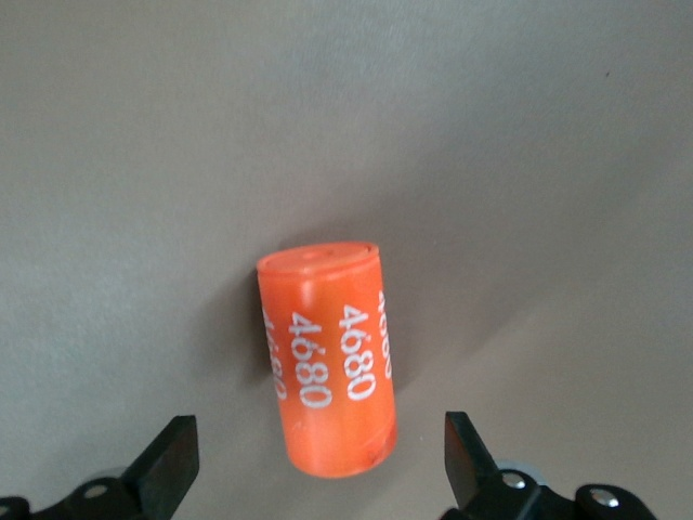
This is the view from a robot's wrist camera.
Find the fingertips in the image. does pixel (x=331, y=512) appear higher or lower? In the image, pixel (x=331, y=512) appears lower than the fingertips.
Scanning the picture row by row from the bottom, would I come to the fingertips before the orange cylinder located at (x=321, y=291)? Yes.
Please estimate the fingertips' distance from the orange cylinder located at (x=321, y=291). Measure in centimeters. I'd put it at 5.8 cm.
